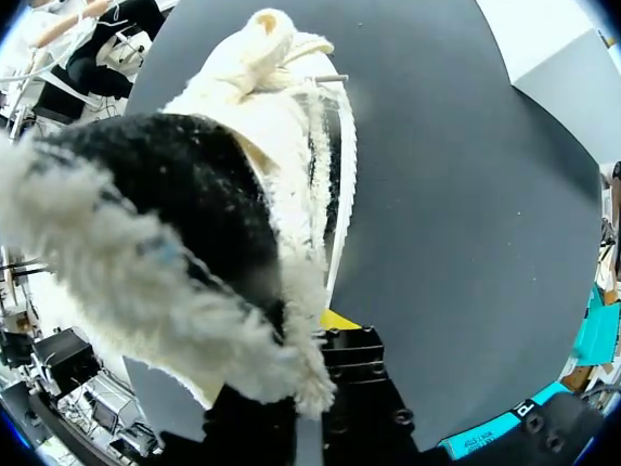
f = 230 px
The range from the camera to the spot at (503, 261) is 14 cm.
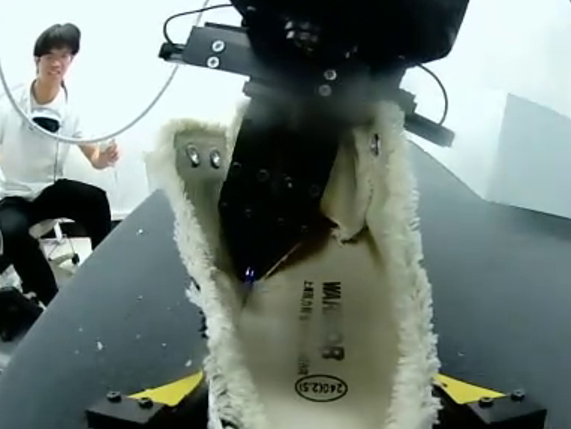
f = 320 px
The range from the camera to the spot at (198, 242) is 10 cm.
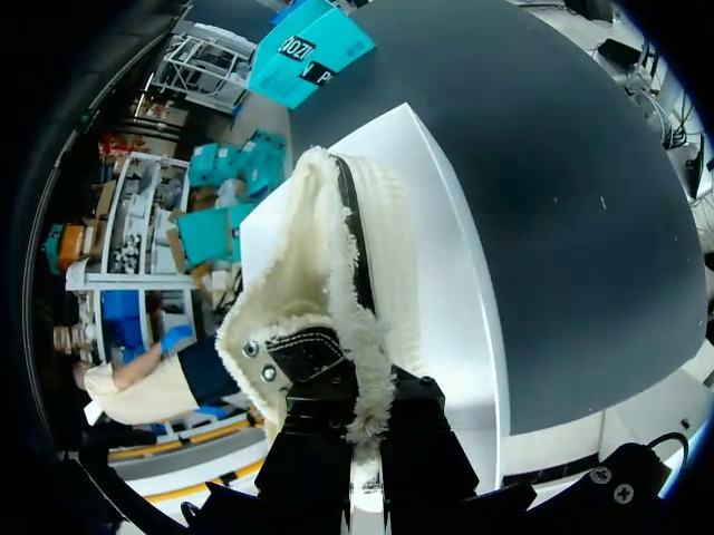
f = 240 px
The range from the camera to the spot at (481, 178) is 26 cm.
